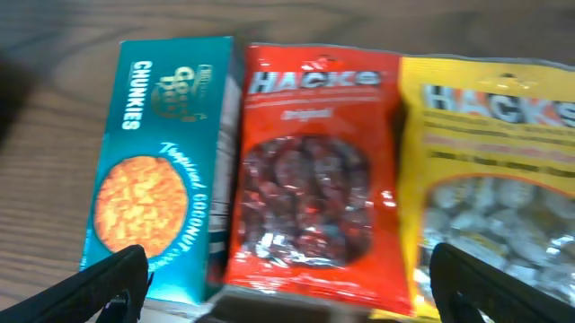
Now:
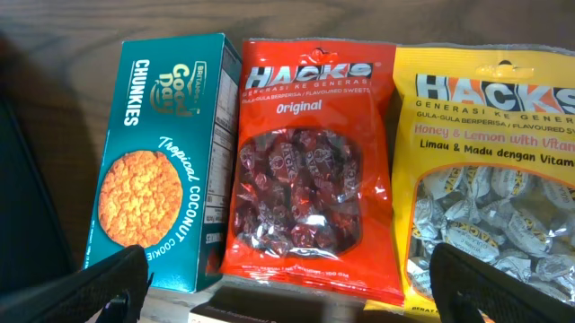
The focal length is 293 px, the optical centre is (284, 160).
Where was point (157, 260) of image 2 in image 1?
[160, 271]
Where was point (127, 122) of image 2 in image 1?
[126, 126]
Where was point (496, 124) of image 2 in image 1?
[501, 135]
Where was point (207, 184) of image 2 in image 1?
[212, 192]
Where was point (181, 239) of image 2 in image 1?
[186, 249]
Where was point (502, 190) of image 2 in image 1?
[507, 201]
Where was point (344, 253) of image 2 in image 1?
[353, 262]
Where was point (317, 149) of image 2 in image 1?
[325, 157]
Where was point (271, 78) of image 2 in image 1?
[277, 84]
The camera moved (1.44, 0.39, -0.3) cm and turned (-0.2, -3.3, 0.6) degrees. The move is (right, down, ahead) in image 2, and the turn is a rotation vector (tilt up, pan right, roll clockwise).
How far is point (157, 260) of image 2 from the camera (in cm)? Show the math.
Same point in image 1: (160, 271)
Lens distortion: small
Corrected for the turn = (160, 271) rotated by (0.2, 3.3, -0.6) degrees = (181, 269)
Disparity in x = 181 − 157 = 24 px
Pixels from centre = 181 − 284 = -103 px
Depth = (focal length × move right − pixels from centre × move ahead) / disparity = (293 × 1.44 − (-103) × (-0.3)) / 24 = (421.92 − 30.9) / 24 = 391.02 / 24 = 16.3 cm
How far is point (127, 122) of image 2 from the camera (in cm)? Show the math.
Same point in image 1: (126, 126)
Lens distortion: small
Corrected for the turn = (126, 126) rotated by (0.2, 3.3, -0.6) degrees = (147, 127)
Disparity in x = 147 − 127 = 20 px
Pixels from centre = 147 − 284 = -137 px
Depth = (focal length × move right − pixels from centre × move ahead) / disparity = (293 × 1.44 − (-137) × (-0.3)) / 20 = (421.92 − 41.1) / 20 = 380.82 / 20 = 19.0 cm
